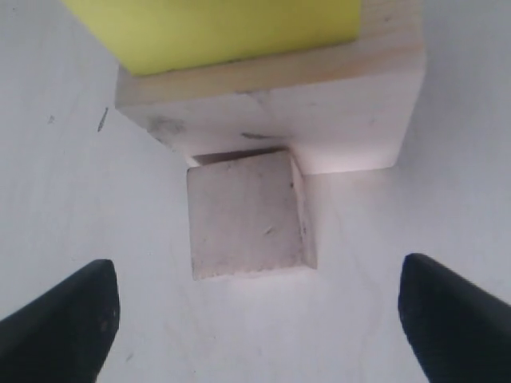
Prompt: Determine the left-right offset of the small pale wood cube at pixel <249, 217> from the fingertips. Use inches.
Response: 0.1 inches left, more or less.

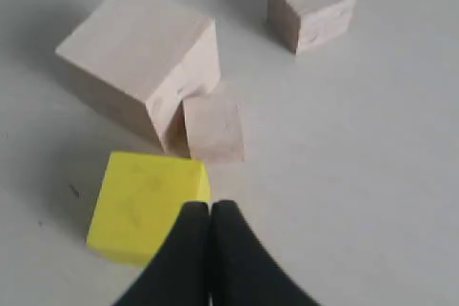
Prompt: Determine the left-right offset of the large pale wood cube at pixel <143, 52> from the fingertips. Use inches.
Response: 1.6 inches left, more or less.

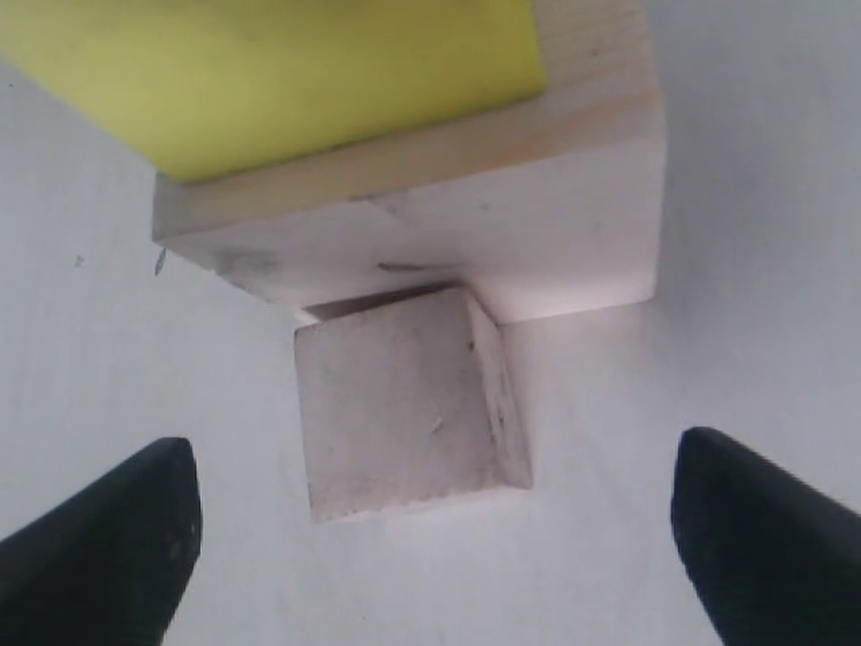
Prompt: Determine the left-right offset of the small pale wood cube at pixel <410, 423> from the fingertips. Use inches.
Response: 0.2 inches left, more or less.

